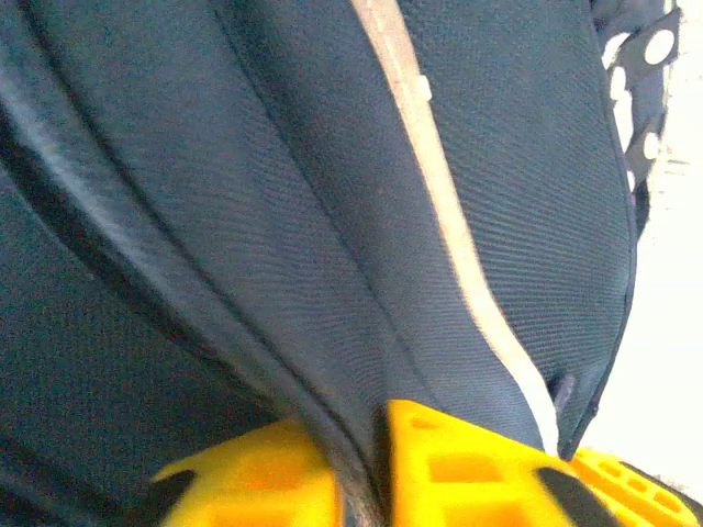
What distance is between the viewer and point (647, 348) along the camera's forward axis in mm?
649

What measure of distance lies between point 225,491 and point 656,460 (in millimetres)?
746

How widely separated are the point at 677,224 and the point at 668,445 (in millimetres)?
333

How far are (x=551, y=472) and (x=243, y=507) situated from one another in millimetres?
44

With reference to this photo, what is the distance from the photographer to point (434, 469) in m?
0.066

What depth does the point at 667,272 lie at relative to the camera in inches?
26.12

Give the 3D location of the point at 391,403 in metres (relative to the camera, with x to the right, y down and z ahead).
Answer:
(0.007, 0.028, 0.087)

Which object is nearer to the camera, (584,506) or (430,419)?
(584,506)

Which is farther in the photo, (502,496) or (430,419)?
(430,419)

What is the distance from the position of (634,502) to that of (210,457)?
8.06 inches

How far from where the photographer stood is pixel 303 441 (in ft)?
0.236

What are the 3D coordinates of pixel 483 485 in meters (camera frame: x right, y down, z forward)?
(0.017, 0.031, 0.059)

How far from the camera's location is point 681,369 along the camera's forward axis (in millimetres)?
618

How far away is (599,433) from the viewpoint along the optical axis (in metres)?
0.655

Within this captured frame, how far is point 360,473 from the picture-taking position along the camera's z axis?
6.9cm

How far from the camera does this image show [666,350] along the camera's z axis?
63.5cm

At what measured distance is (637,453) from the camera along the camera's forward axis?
2.034 ft

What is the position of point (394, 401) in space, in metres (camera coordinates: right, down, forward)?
(0.008, 0.028, 0.089)

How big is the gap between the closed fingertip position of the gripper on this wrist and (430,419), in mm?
19

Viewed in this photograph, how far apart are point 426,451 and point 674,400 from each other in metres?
0.723

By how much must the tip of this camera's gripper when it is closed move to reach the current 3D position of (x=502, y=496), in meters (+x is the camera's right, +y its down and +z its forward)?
(0.018, -0.004, -0.036)
